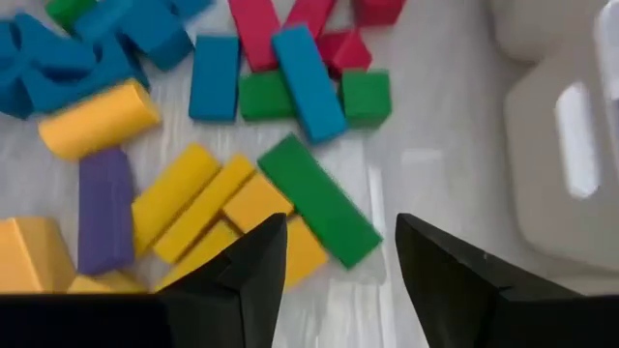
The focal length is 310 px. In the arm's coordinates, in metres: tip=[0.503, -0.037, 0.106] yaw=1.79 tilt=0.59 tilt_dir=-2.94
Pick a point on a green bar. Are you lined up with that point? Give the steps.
Green bar: pixel (319, 209)
Where the gripper would land: (325, 235)
Error right in the picture ≈ -0.003 m
Error up in the picture ≈ 0.015 m
Picture right, in the arm's axes = (cos(yaw), sin(yaw)) = (cos(1.79), sin(1.79)) = (-0.217, 0.976)
Picture up, in the arm's axes = (-sin(yaw), cos(yaw)) = (-0.976, -0.217)
Move = error right × picture right + error up × picture up = -0.003 × (-0.217, 0.976) + 0.015 × (-0.976, -0.217) = (-0.014, -0.006) m
Goal = tip + move = (0.503, -0.037) + (-0.014, -0.006) = (0.489, -0.043) m
Distance to move = √((-0.014)² + (-0.006)²) = 0.015 m
Lined up (within 0.02 m)? 0.015 < 0.02, so yes
